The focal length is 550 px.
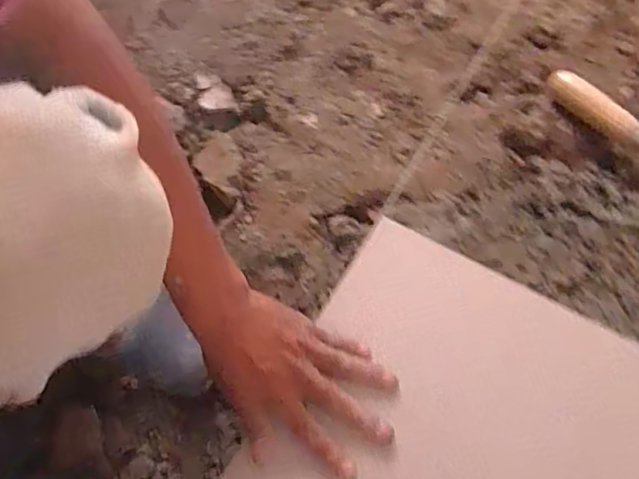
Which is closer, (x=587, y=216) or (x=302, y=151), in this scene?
(x=587, y=216)

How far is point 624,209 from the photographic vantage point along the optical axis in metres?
0.562

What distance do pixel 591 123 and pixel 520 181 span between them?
0.396ft

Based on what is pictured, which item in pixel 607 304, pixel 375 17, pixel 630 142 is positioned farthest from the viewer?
pixel 375 17

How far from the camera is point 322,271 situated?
0.540 metres

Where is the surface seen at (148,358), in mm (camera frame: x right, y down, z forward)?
(-165, 115, 539)

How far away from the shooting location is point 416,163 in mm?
607

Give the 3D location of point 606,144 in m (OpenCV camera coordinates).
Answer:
(0.325, -0.109, 0.614)

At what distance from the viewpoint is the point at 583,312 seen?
0.498 meters

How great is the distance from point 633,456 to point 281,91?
20.46 inches

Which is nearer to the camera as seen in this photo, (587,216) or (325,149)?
(587,216)

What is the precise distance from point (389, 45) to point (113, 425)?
526 mm

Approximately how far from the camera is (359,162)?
2.032 ft

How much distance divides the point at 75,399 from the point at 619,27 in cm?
77.0

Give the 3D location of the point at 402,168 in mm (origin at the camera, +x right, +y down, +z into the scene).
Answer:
(92, -80, 604)

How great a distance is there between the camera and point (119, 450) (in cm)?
50.4

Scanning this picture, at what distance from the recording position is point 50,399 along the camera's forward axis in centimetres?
52.2

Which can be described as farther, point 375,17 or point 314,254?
point 375,17

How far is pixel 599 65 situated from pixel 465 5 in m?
0.182

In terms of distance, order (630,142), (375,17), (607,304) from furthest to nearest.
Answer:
(375,17) → (630,142) → (607,304)

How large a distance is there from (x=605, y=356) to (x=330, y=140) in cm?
35.5

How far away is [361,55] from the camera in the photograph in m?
0.679

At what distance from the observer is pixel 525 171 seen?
0.598 m
